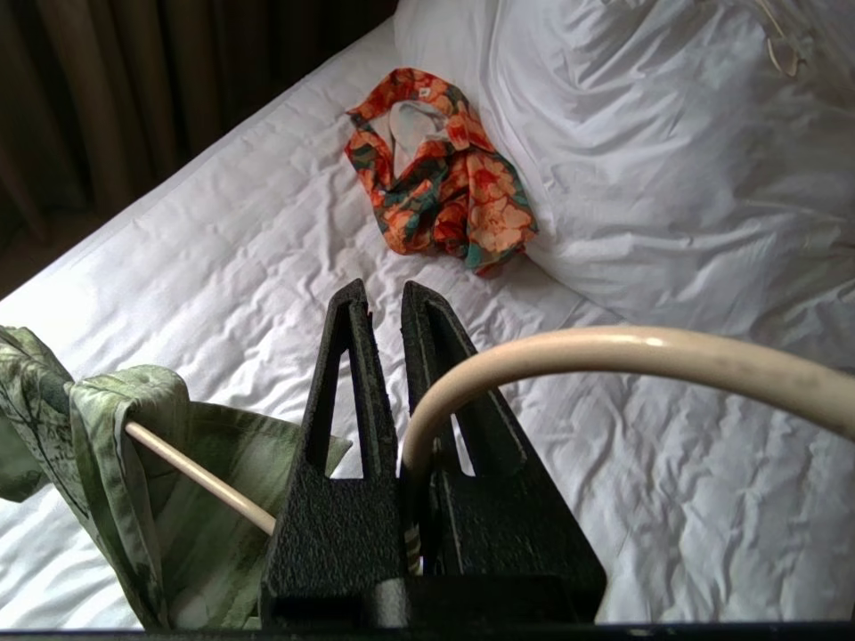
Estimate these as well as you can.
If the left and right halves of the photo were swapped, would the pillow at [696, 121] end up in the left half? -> yes
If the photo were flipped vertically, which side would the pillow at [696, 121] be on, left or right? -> right
